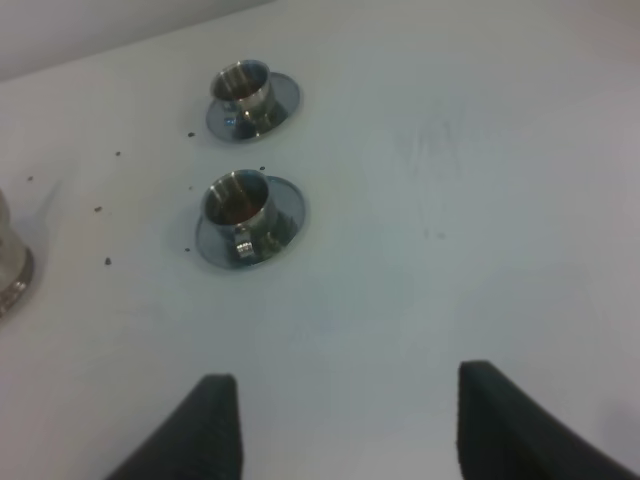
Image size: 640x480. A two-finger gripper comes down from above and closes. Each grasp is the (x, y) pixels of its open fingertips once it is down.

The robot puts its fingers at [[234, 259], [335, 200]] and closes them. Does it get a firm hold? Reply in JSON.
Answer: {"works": false, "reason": "slips"}

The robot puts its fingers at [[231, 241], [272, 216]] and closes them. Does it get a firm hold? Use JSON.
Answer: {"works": false, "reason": "too_narrow"}

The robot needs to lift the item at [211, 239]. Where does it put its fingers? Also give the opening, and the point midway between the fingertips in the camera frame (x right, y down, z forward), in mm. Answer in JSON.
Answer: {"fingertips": [[201, 257], [301, 200]], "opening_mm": 90, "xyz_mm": [-51, -12, 469]}

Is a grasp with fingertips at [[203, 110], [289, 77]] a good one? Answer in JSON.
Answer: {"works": true}

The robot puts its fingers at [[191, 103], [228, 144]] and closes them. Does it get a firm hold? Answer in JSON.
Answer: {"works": false, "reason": "slips"}

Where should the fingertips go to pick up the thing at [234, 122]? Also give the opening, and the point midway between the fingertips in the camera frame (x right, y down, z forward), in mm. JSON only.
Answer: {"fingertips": [[208, 105], [290, 82]], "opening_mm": 82, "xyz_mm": [-65, -141, 569]}

